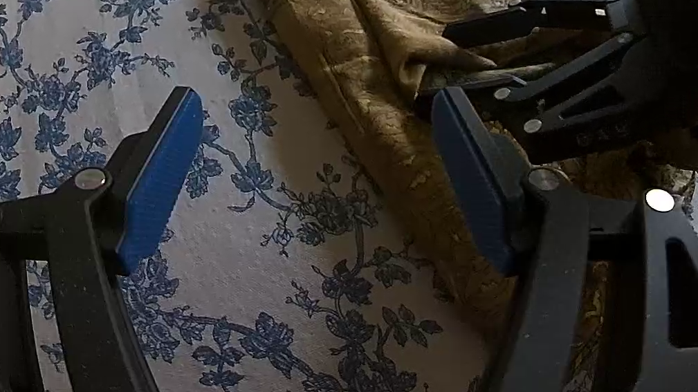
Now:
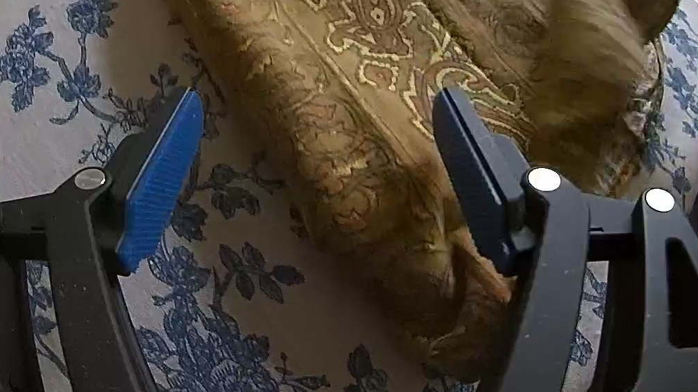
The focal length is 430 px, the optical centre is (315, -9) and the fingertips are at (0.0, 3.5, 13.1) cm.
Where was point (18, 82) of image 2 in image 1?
[190, 171]
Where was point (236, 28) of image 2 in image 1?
[401, 146]
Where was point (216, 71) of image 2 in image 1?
[380, 176]
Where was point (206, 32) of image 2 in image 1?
[374, 146]
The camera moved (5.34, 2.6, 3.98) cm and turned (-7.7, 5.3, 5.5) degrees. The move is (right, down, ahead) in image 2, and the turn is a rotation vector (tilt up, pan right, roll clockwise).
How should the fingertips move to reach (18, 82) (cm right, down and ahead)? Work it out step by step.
Match in image 1: (190, 171)
Lens distortion: too large to triangulate
Depth ≈ 13.9 cm
Right of the camera ≈ -11.9 cm
Down from the camera ≈ 3.7 cm
From the fingertips = (right, down, depth) - fingertips = (-11.9, 3.7, 13.9) - (0.0, 3.5, 13.1) = (-11.9, 0.2, 0.8) cm
If I closed now, would that point be between the fingertips? no
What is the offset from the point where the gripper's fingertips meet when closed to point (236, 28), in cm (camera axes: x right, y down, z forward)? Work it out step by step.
Match in image 1: (401, 146)
Lens distortion: small
Corrected for the turn = (401, 146) rotated by (7.7, -5.3, -5.5) degrees = (369, 75)
Disparity in x = 369 - 236 = 133 px
Pixels from centre = 369 - 315 = 54 px
Depth = (focal length × move right - pixels from centre × move ahead) / disparity = (430 × 5.34 - 54 × 3.98) / 133 = (2296.2 - 214.92) / 133 = 2081.28 / 133 = 15.6 cm
Right of the camera = (x - centre x) × depth / focal length = (236 - 315) × 15.6 / 430 = -2.9 cm
Down from the camera = (y - centre y) × depth / focal length = (28 - (-9)) × 15.6 / 430 = 1.3 cm
From the fingertips = (right, down, depth) - fingertips = (-2.9, 1.3, 15.6) - (0.0, 3.5, 13.1) = (-2.9, -2.2, 2.5) cm
If I closed now, would that point be between the fingertips? no
